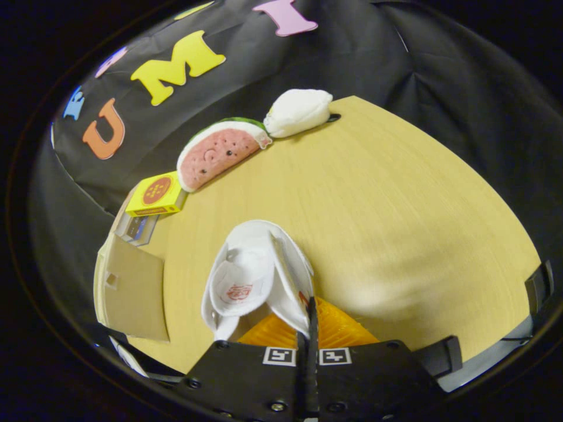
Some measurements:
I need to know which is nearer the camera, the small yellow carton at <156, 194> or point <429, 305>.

point <429, 305>

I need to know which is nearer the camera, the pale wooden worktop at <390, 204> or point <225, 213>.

the pale wooden worktop at <390, 204>

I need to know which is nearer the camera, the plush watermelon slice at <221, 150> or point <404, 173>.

point <404, 173>

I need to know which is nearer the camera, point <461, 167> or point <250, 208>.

point <461, 167>

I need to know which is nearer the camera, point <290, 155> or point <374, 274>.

point <374, 274>

